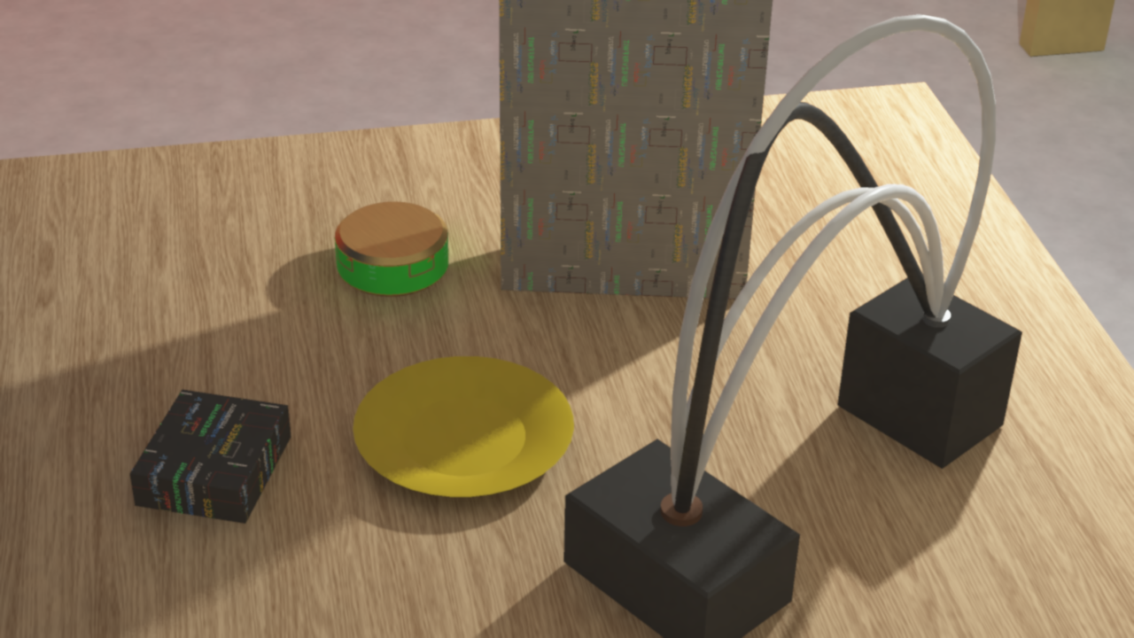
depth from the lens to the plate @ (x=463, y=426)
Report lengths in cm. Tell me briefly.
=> Measured from the camera, the plate @ (x=463, y=426) is 122 centimetres away.
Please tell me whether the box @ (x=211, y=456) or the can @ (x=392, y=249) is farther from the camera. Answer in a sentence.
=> Depth comparison of the box @ (x=211, y=456) and the can @ (x=392, y=249): the farther is the can.
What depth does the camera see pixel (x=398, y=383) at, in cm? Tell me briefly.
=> The camera is separated from pixel (x=398, y=383) by 124 centimetres.
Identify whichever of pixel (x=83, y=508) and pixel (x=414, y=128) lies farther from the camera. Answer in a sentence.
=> Checking pixel (x=83, y=508) against pixel (x=414, y=128), the farther from the camera turns out to be pixel (x=414, y=128).
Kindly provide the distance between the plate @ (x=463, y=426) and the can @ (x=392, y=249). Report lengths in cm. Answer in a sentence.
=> The distance from the plate @ (x=463, y=426) to the can @ (x=392, y=249) is 18 centimetres.
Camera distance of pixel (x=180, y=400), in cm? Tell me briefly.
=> The depth of pixel (x=180, y=400) is 120 centimetres.
